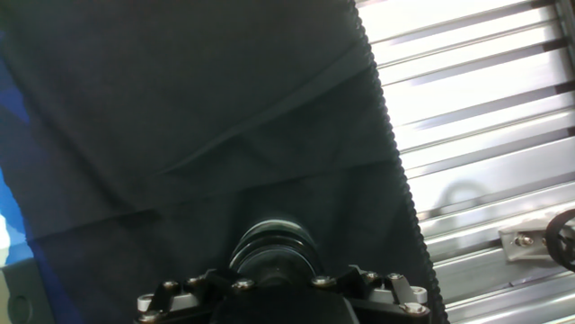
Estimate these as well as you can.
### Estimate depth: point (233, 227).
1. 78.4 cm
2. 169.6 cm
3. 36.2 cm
3. 36.2 cm

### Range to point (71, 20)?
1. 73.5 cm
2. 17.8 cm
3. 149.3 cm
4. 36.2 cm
4. 36.2 cm

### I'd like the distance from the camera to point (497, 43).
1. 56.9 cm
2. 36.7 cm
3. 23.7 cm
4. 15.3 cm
2. 36.7 cm

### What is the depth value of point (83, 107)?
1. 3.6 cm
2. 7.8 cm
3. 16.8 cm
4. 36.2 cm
4. 36.2 cm

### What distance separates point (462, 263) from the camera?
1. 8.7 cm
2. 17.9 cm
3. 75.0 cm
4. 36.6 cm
4. 36.6 cm

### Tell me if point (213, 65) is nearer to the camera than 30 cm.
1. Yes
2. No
2. No

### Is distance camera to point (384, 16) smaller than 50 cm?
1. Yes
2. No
1. Yes

